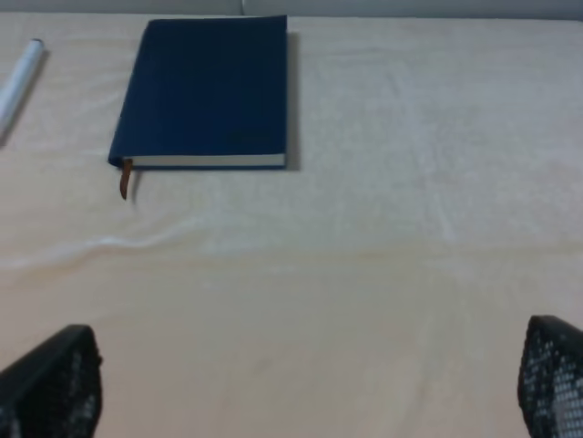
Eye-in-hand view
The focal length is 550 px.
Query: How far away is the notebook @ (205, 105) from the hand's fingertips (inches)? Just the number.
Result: 17
